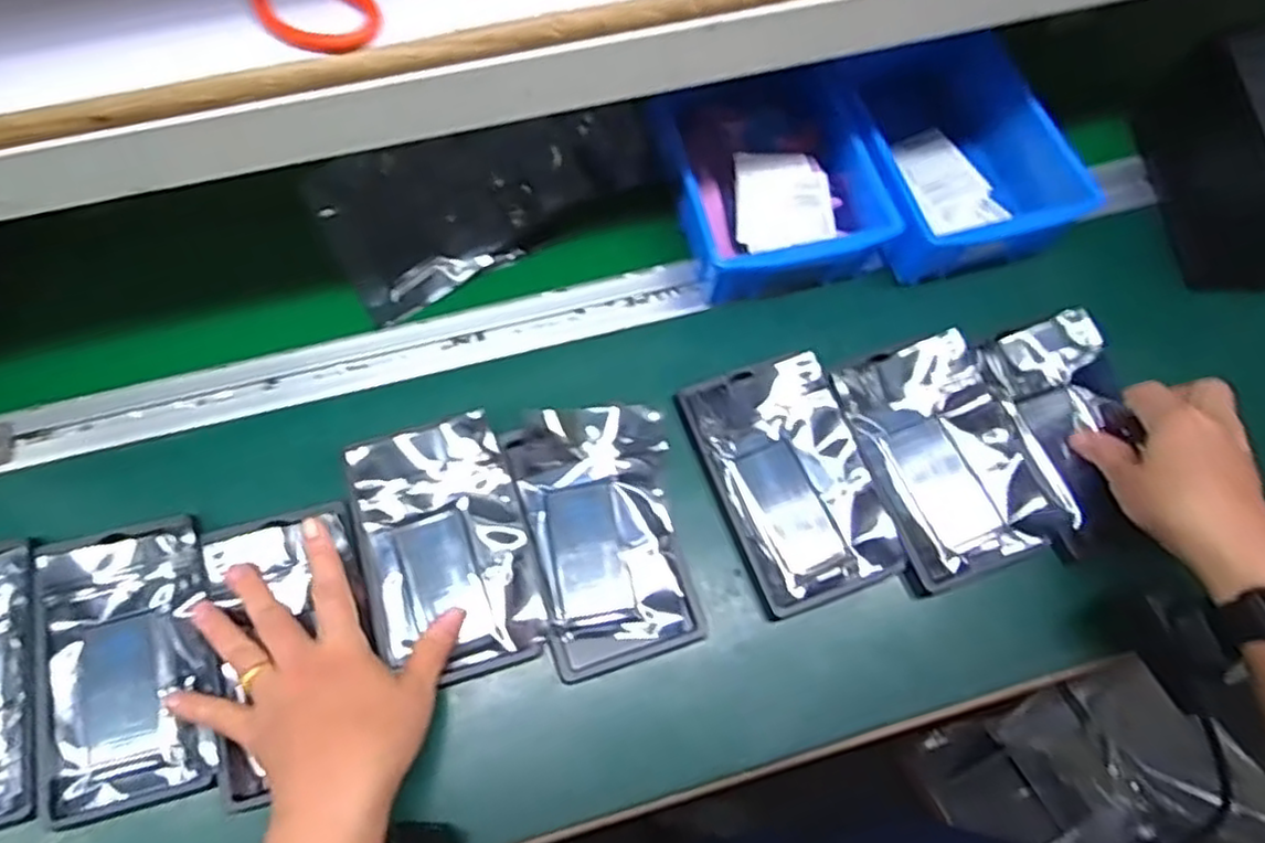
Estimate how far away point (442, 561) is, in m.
0.455
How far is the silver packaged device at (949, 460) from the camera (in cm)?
50.0
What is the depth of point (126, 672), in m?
0.429
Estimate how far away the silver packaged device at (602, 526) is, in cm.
48.0
